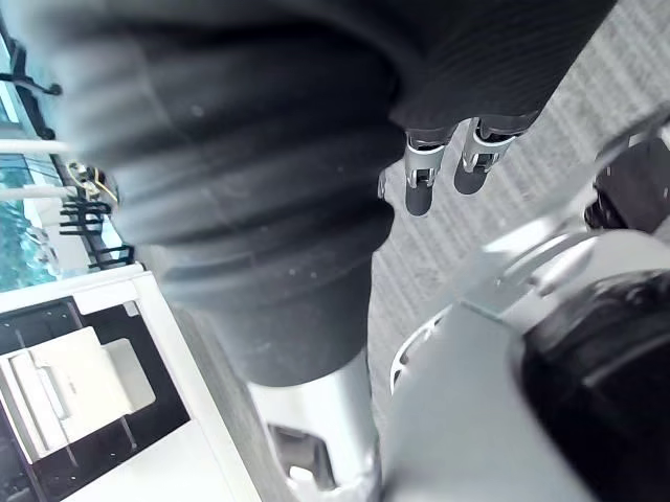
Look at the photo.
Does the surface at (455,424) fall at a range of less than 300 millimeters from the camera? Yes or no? Yes
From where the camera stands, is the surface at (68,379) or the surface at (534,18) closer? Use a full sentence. Of the surface at (68,379) and the surface at (534,18), the one in front from the camera's view is the surface at (534,18).
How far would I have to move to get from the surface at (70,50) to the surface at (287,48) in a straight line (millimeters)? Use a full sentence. The real-world distance between the surface at (70,50) and the surface at (287,48) is approximately 31 millimeters.
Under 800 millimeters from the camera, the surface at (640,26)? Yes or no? Yes
